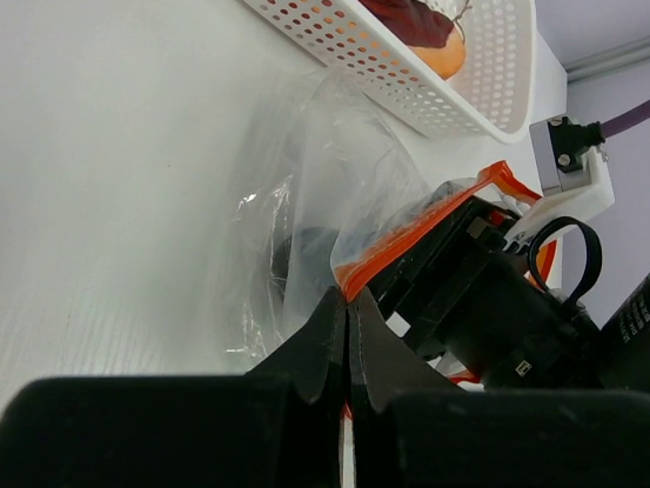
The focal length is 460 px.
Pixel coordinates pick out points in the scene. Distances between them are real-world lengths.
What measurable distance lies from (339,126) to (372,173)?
5.1cm

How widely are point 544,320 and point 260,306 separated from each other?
0.18m

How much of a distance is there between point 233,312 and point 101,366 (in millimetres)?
83

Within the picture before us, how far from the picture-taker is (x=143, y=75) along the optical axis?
0.27 metres

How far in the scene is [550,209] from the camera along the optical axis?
207 mm

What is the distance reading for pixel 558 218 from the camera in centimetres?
21.0

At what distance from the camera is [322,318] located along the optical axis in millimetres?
113

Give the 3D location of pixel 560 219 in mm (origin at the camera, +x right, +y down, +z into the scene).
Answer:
(110, -12, 210)

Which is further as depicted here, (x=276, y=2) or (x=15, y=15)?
(x=276, y=2)

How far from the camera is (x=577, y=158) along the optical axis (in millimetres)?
205

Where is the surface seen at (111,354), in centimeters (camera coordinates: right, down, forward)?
(-11.4, 5.9, 24.9)

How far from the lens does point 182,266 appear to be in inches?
11.04

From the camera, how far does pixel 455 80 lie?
0.51m

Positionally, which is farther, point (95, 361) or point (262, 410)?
point (95, 361)

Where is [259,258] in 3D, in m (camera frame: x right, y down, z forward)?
(-0.045, 0.010, 0.318)

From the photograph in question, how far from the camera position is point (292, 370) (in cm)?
8.1

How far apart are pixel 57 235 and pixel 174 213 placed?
64 millimetres

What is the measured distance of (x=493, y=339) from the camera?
0.699 ft

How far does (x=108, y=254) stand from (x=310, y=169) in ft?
0.53

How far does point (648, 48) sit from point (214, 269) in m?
0.81

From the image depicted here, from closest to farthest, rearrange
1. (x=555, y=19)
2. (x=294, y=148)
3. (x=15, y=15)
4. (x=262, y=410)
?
(x=262, y=410) < (x=15, y=15) < (x=294, y=148) < (x=555, y=19)

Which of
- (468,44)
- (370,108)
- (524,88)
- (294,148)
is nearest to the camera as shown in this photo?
(294,148)

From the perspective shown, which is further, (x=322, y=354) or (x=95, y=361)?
(x=95, y=361)
